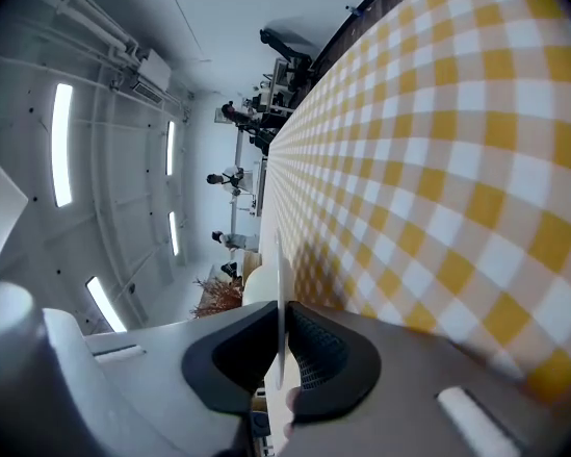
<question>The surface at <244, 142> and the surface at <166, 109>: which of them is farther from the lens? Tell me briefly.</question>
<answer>The surface at <244, 142>, I'd say.</answer>
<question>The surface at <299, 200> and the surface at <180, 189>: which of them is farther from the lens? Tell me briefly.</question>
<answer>The surface at <180, 189>, I'd say.</answer>
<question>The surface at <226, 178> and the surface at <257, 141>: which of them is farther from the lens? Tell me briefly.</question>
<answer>The surface at <257, 141>, I'd say.</answer>
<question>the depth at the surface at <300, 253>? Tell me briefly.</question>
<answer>0.20 m from the camera.</answer>
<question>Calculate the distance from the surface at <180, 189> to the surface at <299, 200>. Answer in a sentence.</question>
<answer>It's about 5.59 m.</answer>
